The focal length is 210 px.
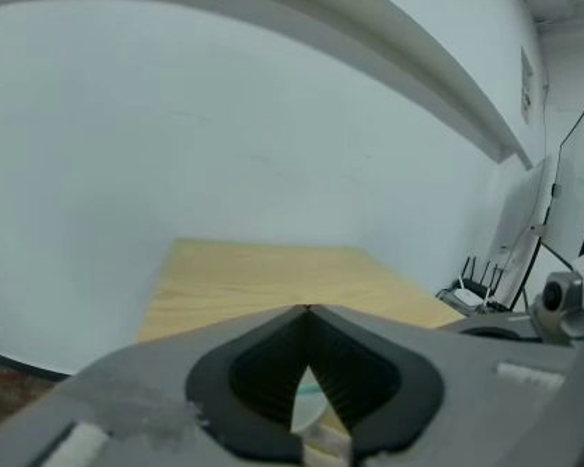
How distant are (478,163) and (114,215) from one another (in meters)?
1.700

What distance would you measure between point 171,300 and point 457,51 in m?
1.080

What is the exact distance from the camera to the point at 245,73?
0.430 meters

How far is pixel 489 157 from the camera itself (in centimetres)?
102.2

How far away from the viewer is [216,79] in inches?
16.23

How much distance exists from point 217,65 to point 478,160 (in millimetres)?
1431

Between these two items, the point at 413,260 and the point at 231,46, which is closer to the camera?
the point at 231,46

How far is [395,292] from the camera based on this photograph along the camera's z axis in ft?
1.543

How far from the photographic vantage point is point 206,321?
302 mm

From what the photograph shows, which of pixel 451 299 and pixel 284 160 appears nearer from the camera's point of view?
pixel 284 160

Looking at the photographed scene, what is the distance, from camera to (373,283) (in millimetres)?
499

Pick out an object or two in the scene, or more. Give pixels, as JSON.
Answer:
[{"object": "translucent cup wall", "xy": [307, 413]}]

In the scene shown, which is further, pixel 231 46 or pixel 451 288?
pixel 451 288

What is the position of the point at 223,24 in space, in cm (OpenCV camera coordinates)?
(-17.9, -50.6, 35.5)

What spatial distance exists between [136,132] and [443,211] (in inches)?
50.41

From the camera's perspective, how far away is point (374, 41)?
49.8 centimetres

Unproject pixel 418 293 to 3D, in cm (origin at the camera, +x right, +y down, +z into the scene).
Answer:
(30.3, 15.6, 47.2)

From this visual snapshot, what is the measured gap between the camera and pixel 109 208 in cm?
43.8
